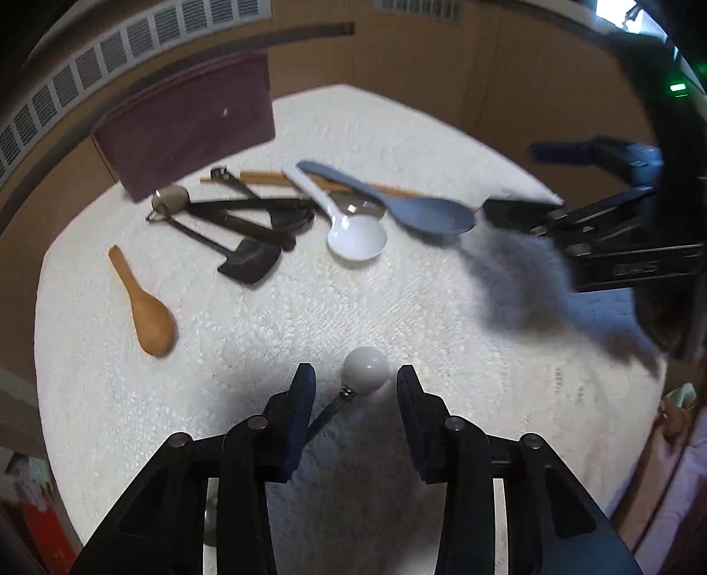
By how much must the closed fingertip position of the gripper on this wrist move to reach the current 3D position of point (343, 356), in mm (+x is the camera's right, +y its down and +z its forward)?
(-5, -6, 5)

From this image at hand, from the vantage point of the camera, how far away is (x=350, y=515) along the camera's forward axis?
9.5 cm

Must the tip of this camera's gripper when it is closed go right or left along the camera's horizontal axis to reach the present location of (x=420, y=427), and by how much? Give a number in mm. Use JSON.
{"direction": "right", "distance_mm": 21}

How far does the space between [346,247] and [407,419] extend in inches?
4.46

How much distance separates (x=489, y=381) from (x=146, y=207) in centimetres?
32.6

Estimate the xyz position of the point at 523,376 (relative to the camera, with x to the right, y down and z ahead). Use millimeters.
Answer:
(95, 43, 127)

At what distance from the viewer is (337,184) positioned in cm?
19.9

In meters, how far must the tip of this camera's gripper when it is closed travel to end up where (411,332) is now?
0.037

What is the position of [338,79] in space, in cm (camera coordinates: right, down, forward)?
(-2.9, -39.0, 36.6)

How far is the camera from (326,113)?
0.937ft

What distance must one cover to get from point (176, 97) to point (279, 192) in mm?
148

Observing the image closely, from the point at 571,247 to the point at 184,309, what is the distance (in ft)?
0.689

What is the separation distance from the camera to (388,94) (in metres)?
0.455

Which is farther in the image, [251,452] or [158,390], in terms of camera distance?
[158,390]

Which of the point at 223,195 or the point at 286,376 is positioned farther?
the point at 223,195

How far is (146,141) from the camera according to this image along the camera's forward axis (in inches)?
6.64

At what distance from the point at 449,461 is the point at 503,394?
7.9cm

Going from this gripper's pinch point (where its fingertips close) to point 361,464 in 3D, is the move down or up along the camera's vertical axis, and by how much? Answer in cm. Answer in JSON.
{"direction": "down", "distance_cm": 4.1}

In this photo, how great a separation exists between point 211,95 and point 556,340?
34.2 centimetres

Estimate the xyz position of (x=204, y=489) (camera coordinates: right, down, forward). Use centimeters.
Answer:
(-4.6, 5.8, 5.8)

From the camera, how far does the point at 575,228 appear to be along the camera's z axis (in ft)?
0.279

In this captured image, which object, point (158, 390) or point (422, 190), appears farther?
point (422, 190)

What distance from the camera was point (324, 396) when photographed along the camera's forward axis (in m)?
0.125

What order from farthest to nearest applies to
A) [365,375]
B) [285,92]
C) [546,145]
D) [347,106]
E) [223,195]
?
[285,92], [347,106], [223,195], [546,145], [365,375]

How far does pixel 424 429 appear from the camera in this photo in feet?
0.252

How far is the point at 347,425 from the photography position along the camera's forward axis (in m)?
0.118

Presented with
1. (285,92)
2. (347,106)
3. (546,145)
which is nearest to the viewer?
(546,145)
